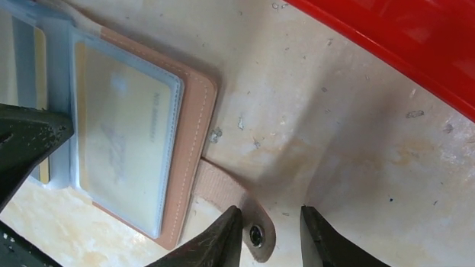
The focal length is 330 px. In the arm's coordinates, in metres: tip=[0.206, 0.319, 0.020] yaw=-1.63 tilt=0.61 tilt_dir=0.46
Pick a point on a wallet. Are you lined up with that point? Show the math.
Wallet: pixel (50, 62)
Going straight down, the gripper lands at: (277, 205)
Gap right in the picture ≈ -0.110 m
Gap up in the picture ≈ 0.063 m
Picture right, in the arm's axes = (cos(yaw), sin(yaw)) = (cos(-1.63), sin(-1.63)) = (-0.059, -0.998)
Picture up, in the arm's axes = (-sin(yaw), cos(yaw)) = (0.998, -0.059)
Move = gap right * picture right + gap up * picture up = -0.110 * (-0.059, -0.998) + 0.063 * (0.998, -0.059) = (0.069, 0.106) m
Target = tip + move = (0.206, 0.319) + (0.069, 0.106) = (0.275, 0.425) m
Length of the move = sqrt(0.069^2 + 0.106^2) = 0.126 m
Lined up (within 0.02 m)? 0.126 >= 0.02, so no
